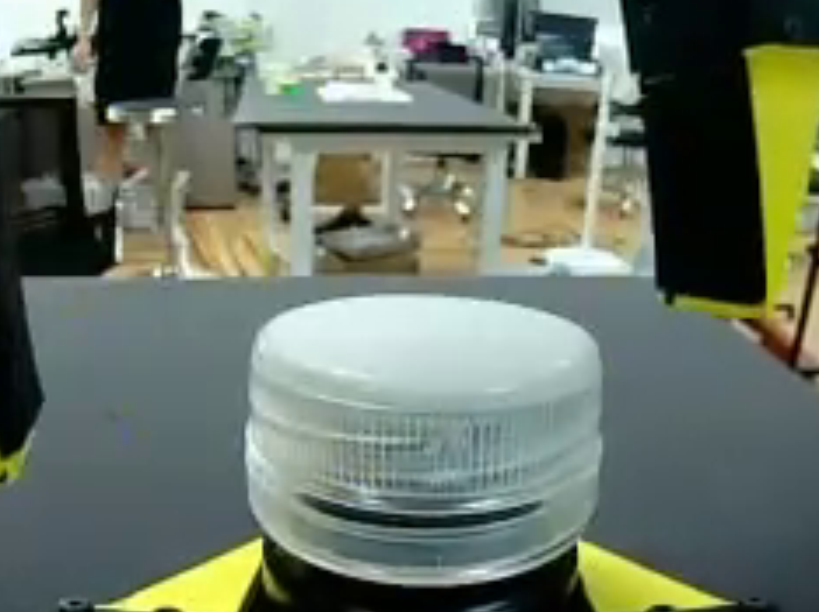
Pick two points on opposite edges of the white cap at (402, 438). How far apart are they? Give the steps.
Actual span ≈ 4.0 cm
Endpoints: (246, 438), (596, 438)
Span in pixels = 596 - 246 = 350 px
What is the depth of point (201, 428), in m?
0.42
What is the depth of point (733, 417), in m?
0.45
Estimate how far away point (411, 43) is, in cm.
421.9
